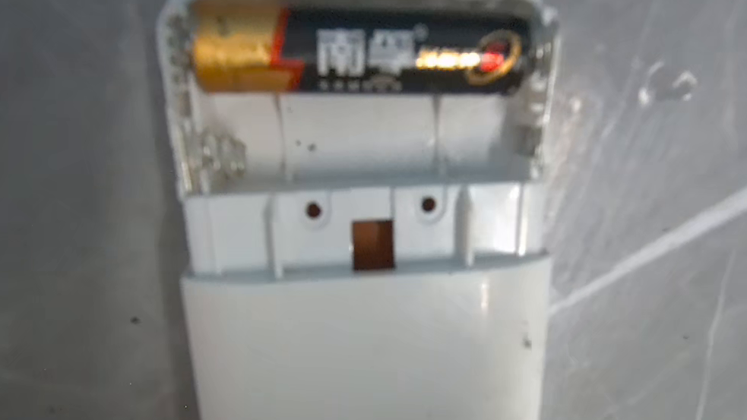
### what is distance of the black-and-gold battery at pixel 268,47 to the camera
Around 6.6 cm.

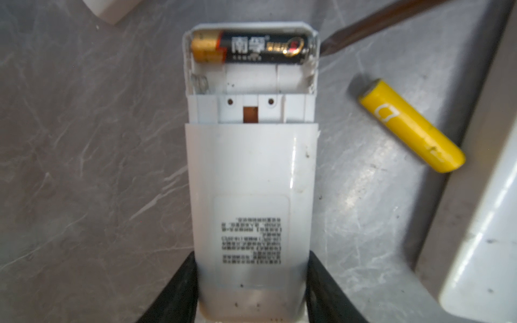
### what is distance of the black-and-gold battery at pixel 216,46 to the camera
Around 6.7 cm.

